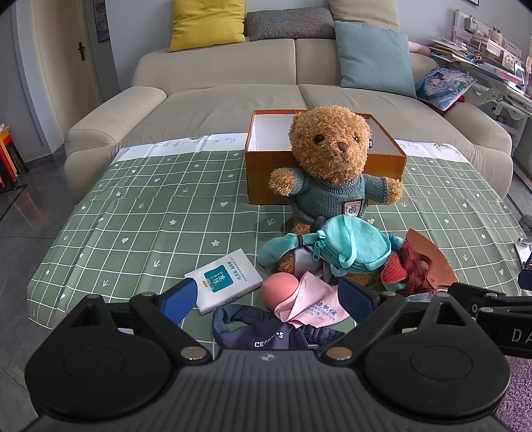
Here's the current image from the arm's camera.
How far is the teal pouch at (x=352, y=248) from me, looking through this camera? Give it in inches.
approximately 11.5 in
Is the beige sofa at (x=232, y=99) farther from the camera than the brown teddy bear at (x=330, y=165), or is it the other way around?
the beige sofa
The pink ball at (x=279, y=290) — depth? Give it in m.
approximately 0.297 m
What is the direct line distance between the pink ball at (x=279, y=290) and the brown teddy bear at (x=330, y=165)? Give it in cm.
approximately 17.1 cm
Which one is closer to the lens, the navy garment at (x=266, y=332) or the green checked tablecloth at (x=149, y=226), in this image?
the navy garment
